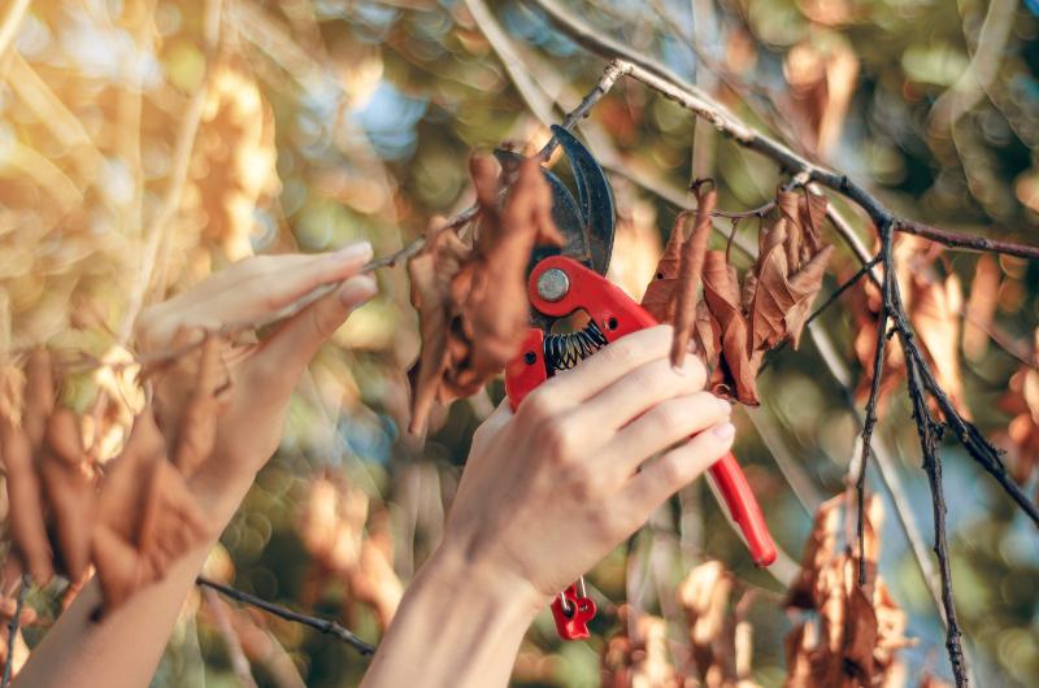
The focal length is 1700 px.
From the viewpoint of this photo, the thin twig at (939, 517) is 64.7 centimetres away.
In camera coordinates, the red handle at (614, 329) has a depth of 63.0 centimetres.
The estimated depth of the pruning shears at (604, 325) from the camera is 63.3 centimetres.
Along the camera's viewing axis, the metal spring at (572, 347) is 64.3 centimetres out.
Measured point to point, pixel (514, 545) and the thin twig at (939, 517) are 17.6 centimetres apart.
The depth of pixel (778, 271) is 64.5 centimetres.
